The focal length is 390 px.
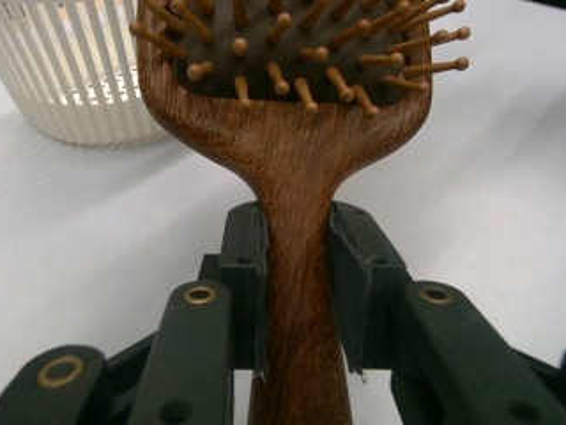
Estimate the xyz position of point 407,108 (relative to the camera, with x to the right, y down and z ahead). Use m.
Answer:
(0.030, -0.025, 0.095)

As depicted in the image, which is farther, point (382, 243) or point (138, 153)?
point (138, 153)

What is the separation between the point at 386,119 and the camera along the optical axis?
0.093m

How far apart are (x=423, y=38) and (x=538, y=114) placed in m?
0.224

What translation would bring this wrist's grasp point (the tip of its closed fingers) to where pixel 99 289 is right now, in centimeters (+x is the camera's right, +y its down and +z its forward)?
(-8.0, 2.5, 4.4)

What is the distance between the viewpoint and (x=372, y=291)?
73 mm

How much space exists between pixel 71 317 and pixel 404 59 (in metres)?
0.149

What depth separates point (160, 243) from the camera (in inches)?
6.95

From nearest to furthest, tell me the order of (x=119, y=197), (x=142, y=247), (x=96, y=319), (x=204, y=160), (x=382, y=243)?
(x=382, y=243) → (x=96, y=319) → (x=142, y=247) → (x=119, y=197) → (x=204, y=160)

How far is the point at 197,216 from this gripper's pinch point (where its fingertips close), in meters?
0.088

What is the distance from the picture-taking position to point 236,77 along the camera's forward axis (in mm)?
86

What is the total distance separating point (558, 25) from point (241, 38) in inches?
16.44

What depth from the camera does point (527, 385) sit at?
5.1 centimetres

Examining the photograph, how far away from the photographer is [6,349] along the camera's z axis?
138 mm

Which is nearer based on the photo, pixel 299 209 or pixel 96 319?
pixel 299 209

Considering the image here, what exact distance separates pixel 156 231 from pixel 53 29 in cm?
10.4

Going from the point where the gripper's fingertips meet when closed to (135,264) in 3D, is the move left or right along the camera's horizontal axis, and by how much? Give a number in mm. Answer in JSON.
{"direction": "left", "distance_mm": 68}

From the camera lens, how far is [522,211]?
20.5cm

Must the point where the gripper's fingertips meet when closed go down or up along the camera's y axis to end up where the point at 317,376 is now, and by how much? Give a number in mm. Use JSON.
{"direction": "down", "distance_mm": 27}

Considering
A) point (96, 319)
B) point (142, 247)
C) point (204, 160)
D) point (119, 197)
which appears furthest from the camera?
point (204, 160)

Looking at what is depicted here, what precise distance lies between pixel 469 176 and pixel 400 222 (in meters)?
0.059

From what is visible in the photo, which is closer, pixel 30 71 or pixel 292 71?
pixel 292 71

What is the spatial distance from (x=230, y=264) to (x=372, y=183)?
0.511 feet

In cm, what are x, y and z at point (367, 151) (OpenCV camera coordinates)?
(2.0, -1.4, 9.2)

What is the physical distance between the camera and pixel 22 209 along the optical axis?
0.185m

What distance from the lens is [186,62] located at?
87 mm

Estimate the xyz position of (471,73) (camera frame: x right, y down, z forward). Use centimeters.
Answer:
(14.5, -10.7, 30.5)
